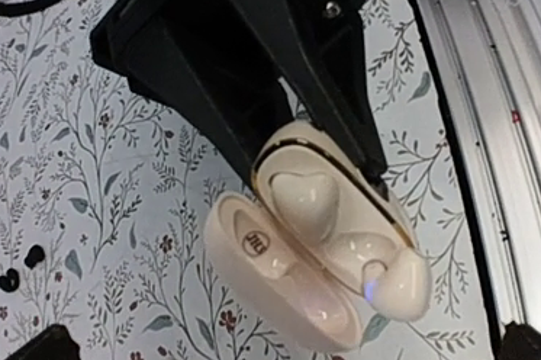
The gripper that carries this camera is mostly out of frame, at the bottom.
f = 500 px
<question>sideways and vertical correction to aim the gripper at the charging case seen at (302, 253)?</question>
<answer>right 0.3cm / up 0.1cm</answer>
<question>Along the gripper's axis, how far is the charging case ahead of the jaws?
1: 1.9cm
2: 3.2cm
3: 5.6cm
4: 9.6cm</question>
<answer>2</answer>
